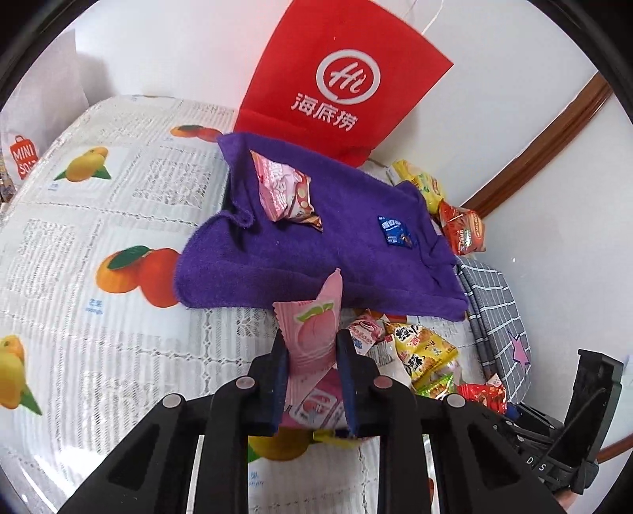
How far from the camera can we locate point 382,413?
0.065 meters

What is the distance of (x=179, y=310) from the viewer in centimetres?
16.4

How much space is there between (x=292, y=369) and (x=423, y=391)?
0.504ft

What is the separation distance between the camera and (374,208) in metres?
0.359

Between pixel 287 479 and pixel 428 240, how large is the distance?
1.222 feet

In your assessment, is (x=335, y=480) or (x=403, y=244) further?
(x=403, y=244)

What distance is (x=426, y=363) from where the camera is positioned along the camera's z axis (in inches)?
8.01

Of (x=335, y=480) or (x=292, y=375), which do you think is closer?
(x=292, y=375)

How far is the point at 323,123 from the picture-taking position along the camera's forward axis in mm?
300

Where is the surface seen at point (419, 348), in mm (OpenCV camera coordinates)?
(103, 72, 215)

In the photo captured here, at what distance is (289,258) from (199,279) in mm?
95

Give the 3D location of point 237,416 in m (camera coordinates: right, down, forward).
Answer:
(-0.022, 0.041, 0.059)

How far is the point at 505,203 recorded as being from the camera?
0.544 metres

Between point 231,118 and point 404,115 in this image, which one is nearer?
point 404,115

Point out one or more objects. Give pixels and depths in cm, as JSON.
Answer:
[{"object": "small blue packet", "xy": [391, 231], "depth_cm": 32.9}, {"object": "pink peach packet", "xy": [317, 309], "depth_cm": 11.1}, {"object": "purple towel", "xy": [317, 253], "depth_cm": 25.5}, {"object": "pink panda packet", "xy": [282, 192], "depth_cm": 21.3}]

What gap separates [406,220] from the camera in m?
0.389

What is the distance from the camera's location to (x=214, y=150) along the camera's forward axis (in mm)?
270

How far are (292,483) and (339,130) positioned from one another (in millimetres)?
415
